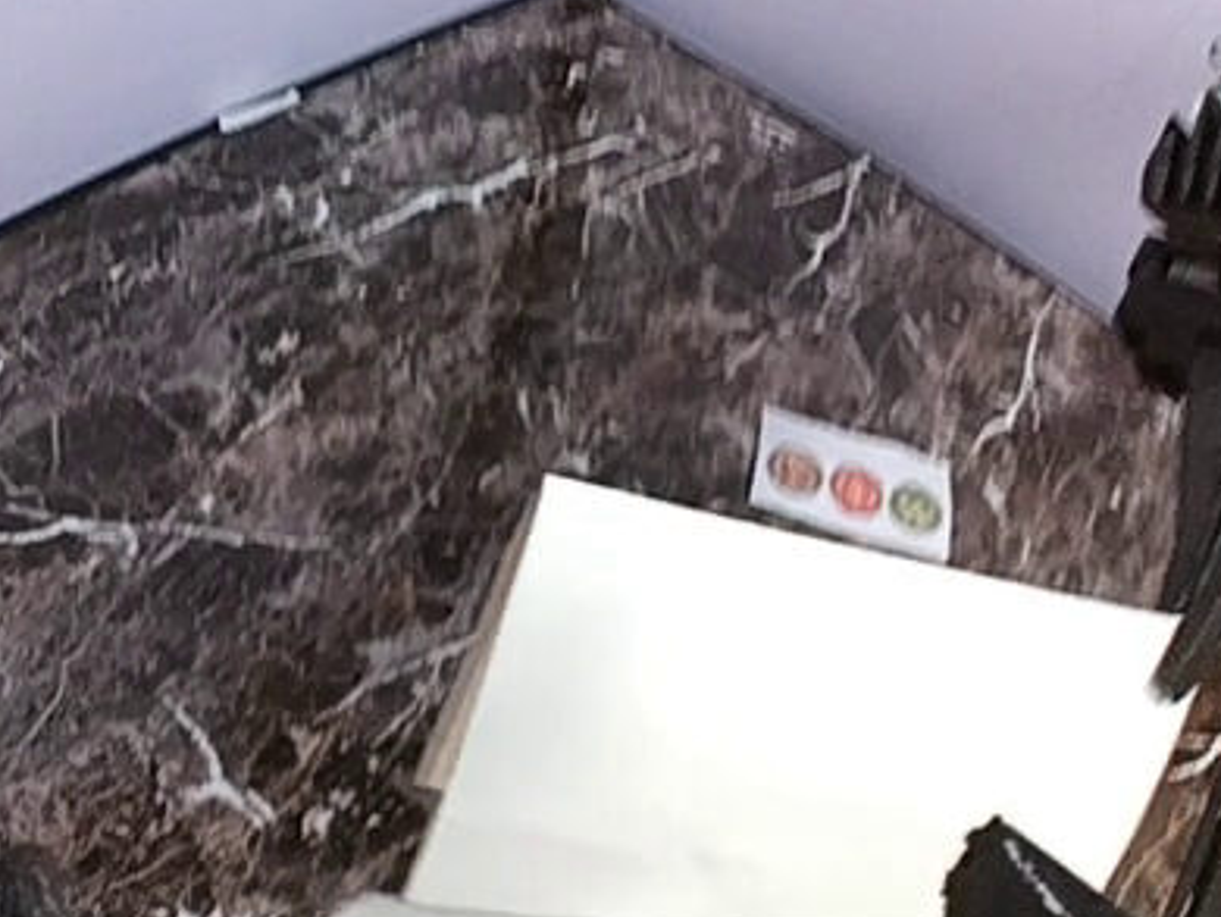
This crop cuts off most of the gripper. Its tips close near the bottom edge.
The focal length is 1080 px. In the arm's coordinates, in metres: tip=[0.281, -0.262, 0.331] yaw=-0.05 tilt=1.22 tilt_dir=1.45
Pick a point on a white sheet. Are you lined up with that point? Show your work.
White sheet: pixel (743, 724)
Spot straight below the gripper: below the picture
Error right in the picture ≈ 0.053 m
Error up in the picture ≈ 0.050 m
Picture right, in the arm's axes = (cos(yaw), sin(yaw)) = (cos(-0.05), sin(-0.05)) = (0.999, -0.050)
Picture up, in the arm's axes = (-sin(yaw), cos(yaw)) = (0.050, 0.999)
Move = error right × picture right + error up × picture up = 0.053 × (0.999, -0.050) + 0.050 × (0.050, 0.999) = (0.055, 0.047) m
Target = tip + move = (0.281, -0.262) + (0.055, 0.047) = (0.336, -0.215) m
Length of the move = √(0.055² + 0.047²) = 0.072 m
Lined up (within 0.02 m)? 0.072 ≥ 0.02, so no
